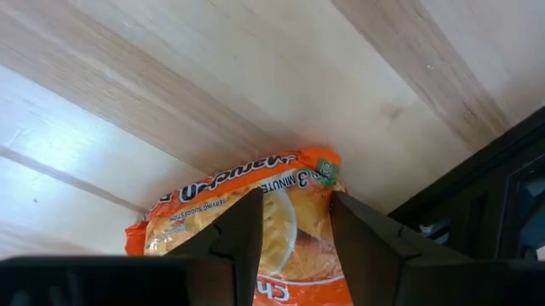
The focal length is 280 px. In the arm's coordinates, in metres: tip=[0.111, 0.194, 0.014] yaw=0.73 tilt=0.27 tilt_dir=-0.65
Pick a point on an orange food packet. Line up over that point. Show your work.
Orange food packet: at (300, 274)
Spot straight below the gripper: (299, 202)
Offset right in the image ≈ -0.001 m
Offset up in the image ≈ -0.026 m
Image right, in the arm's axes = (cos(yaw), sin(yaw)) = (cos(0.73), sin(0.73)) = (0.745, 0.667)
Image up, in the arm's axes = (-sin(yaw), cos(yaw)) = (-0.667, 0.745)
Move = offset right * image right + offset up * image up = -0.001 * (0.745, 0.667) + (-0.026) * (-0.667, 0.745) = (0.017, -0.020) m
New position = tip + move = (0.111, 0.194) + (0.017, -0.020) = (0.128, 0.174) m
Distance to move = sqrt(0.017^2 + (-0.020)^2) = 0.026 m
Lined up to begin with (within 0.02 m)? 0.026 >= 0.02, so no
